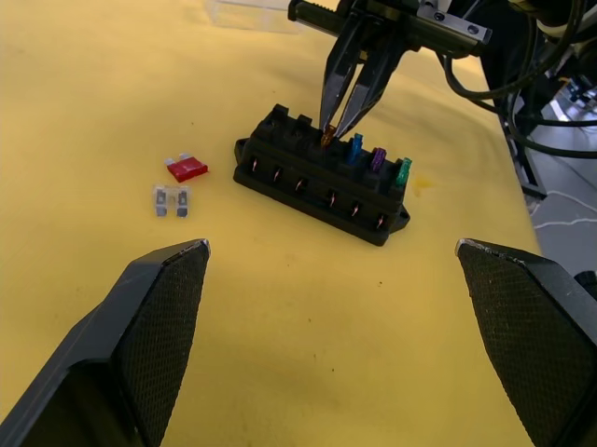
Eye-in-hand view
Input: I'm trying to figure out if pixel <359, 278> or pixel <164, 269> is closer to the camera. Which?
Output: pixel <164, 269>
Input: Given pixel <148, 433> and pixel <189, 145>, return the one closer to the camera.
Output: pixel <148, 433>
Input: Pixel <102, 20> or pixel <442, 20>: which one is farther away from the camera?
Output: pixel <102, 20>
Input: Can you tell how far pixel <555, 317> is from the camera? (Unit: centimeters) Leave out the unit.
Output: 6.4
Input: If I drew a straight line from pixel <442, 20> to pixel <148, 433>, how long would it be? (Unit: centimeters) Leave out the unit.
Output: 23.9
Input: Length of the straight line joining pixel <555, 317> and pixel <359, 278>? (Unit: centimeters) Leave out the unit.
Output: 13.1
